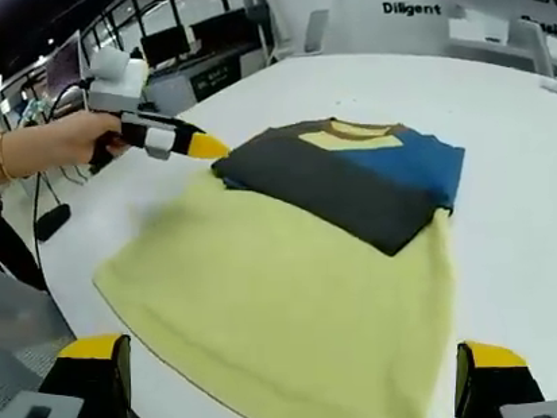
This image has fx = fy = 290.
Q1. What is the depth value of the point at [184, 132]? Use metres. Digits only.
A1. 0.293

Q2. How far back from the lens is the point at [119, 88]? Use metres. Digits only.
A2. 0.258

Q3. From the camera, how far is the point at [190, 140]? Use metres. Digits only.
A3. 0.295

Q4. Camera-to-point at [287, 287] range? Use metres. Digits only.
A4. 0.238

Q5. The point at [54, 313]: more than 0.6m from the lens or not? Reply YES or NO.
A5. NO

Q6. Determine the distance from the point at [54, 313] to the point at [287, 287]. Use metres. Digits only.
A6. 0.320

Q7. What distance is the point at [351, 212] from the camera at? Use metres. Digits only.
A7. 0.287

